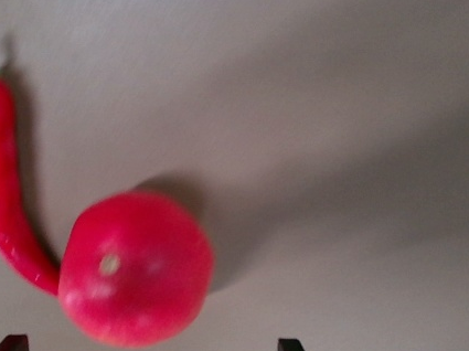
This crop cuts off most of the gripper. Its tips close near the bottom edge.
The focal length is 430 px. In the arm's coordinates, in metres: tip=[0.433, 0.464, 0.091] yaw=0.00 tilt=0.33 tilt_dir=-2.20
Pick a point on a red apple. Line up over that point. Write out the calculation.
Red apple: pixel (139, 256)
Going straight down, the gripper lands at: (174, 296)
Error right in the image ≈ -0.015 m
Error up in the image ≈ 0.020 m
Image right, in the arm's axes = (cos(yaw), sin(yaw)) = (cos(0.00), sin(0.00)) = (1.000, 0.000)
Image up, in the arm's axes = (-sin(yaw), cos(yaw)) = (0.000, 1.000)
Move = error right · image right + error up · image up = -0.015 · (1.000, 0.000) + 0.020 · (0.000, 1.000) = (-0.015, 0.020) m
Target = tip + move = (0.433, 0.464) + (-0.015, 0.020) = (0.418, 0.484) m
Distance to move = √((-0.015)² + 0.020²) = 0.025 m
Lined up before the move (within 0.02 m)? 0.025 ≥ 0.02, so no
